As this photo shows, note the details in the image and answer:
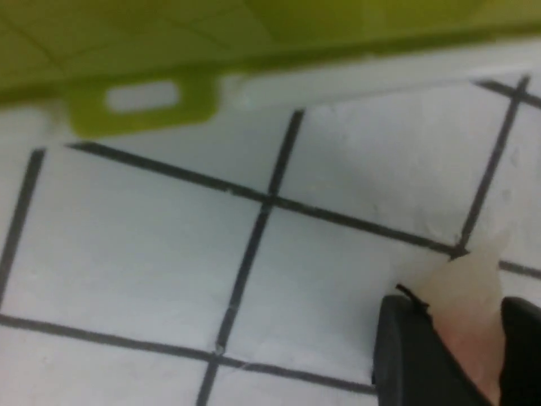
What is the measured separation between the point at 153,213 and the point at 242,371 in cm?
4.4

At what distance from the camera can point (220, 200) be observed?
0.11 m

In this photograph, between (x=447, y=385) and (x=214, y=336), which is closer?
(x=447, y=385)

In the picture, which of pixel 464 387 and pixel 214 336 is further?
pixel 214 336

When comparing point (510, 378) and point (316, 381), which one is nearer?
point (510, 378)

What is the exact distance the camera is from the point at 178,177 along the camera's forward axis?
0.11m

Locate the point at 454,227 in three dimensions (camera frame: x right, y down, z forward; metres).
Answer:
(0.045, 0.006, 0.126)

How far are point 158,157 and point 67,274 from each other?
3.2cm

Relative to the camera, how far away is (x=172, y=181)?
0.364 ft

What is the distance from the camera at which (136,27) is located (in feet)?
0.33

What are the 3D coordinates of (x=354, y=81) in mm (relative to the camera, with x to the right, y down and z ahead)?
(18, -27, 113)

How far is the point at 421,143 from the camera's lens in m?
0.12

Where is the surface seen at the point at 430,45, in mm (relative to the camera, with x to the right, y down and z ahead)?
(35, -35, 115)

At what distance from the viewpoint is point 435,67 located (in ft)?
0.38

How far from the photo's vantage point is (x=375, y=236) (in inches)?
4.82

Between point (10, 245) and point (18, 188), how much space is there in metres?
0.01

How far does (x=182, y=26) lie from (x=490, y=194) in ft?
0.27

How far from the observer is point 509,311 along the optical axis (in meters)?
0.11

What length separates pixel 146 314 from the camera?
0.12 metres
